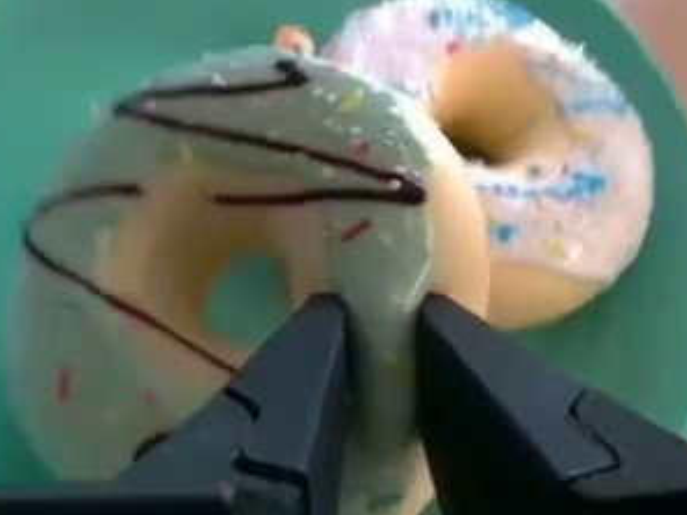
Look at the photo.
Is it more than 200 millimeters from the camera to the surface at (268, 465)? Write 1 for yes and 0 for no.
0
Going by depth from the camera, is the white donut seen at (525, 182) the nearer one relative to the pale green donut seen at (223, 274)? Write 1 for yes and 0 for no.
0
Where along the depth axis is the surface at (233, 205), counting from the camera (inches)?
The camera is 4.2 inches from the surface at (233, 205).
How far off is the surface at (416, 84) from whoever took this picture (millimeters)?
144 millimeters or so.
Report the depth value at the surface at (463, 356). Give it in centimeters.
I'd estimate 8.5 centimeters.
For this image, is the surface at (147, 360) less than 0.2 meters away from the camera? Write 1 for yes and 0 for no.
1
